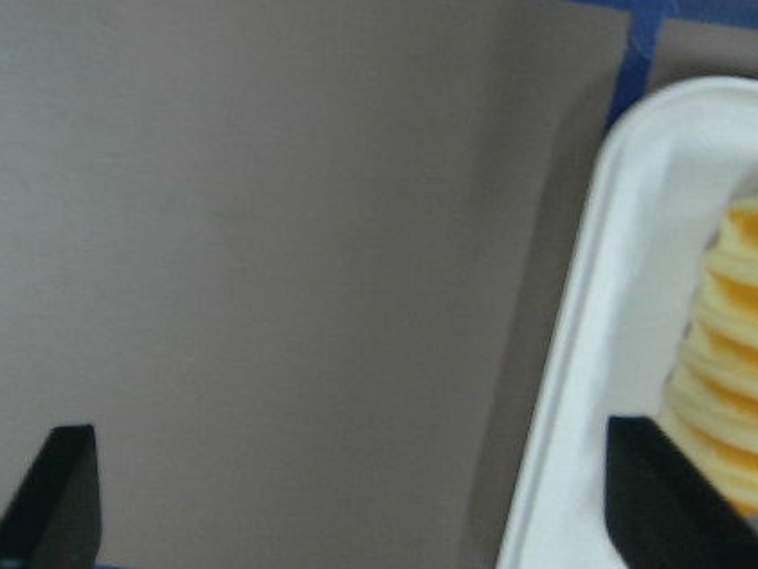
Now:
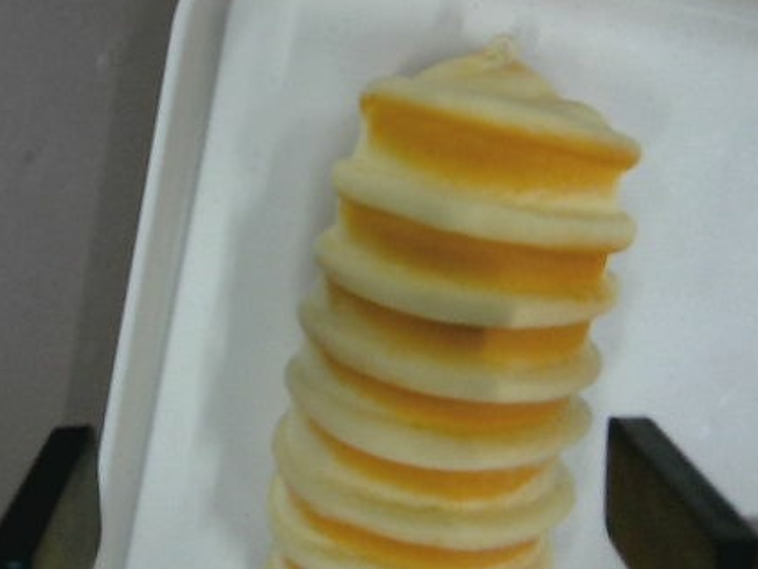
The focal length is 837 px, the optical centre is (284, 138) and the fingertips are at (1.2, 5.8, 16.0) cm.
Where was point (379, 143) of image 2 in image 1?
[750, 242]
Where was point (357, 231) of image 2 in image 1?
[736, 302]
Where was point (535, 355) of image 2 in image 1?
out of view
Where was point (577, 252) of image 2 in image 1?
out of view
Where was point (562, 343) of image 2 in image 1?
out of view
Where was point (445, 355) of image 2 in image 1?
out of view
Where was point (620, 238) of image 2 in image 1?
out of view
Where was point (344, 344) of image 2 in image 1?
[730, 378]
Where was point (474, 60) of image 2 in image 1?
out of view
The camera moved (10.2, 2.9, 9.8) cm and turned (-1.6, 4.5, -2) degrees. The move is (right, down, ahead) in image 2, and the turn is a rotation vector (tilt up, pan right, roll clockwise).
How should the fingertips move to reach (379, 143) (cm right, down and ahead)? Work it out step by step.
Match in image 1: (750, 242)
Lens distortion: small
Without the rotation = (750, 242) rotated by (1.6, -4.5, 2) degrees = (663, 229)
Disparity in x = 663 - 379 = 284 px
Pixels from centre = 663 - 284 = 379 px
Depth = (focal length · move right - pixels from centre · move ahead) / disparity = (837 · 10.2 - 379 · 9.8) / 284 = (8537.4 - 3714.2) / 284 = 4823.2 / 284 = 17.0 cm
Right of the camera = (x - centre x) · depth / focal length = (379 - 284) · 17.0 / 837 = 1.9 cm
Down from the camera = (y - centre y) · depth / focal length = (143 - 138) · 17.0 / 837 = 0.1 cm
From the fingertips = (right, down, depth) - fingertips = (1.9, 0.1, 17.0) - (1.2, 5.8, 16.0) = (0.7, -5.7, 1.0) cm
Between the fingers? no
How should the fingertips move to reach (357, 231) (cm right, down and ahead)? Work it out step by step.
Match in image 1: (736, 302)
Lens distortion: small
Without the rotation = (736, 302) rotated by (1.6, -4.5, 2) degrees = (647, 286)
Disparity in x = 647 - 357 = 290 px
Pixels from centre = 647 - 284 = 363 px
Depth = (focal length · move right - pixels from centre · move ahead) / disparity = (837 · 10.2 - 363 · 9.8) / 290 = (8537.4 - 3557.4) / 290 = 4980 / 290 = 17.2 cm
Right of the camera = (x - centre x) · depth / focal length = (357 - 284) · 17.2 / 837 = 1.5 cm
Down from the camera = (y - centre y) · depth / focal length = (231 - 138) · 17.2 / 837 = 1.9 cm
From the fingertips = (right, down, depth) - fingertips = (1.5, 1.9, 17.2) - (1.2, 5.8, 16.0) = (0.3, -3.9, 1.2) cm
Between the fingers? no
